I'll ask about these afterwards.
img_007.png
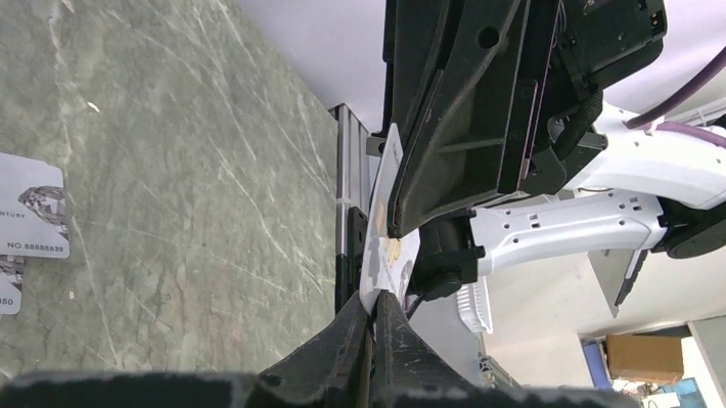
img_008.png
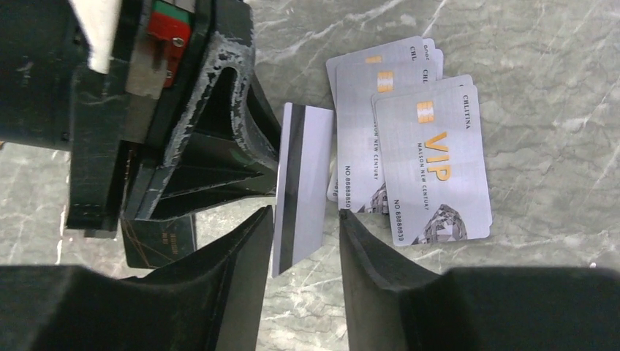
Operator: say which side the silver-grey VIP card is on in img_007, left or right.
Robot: left
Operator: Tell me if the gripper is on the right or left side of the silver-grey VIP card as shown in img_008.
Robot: left
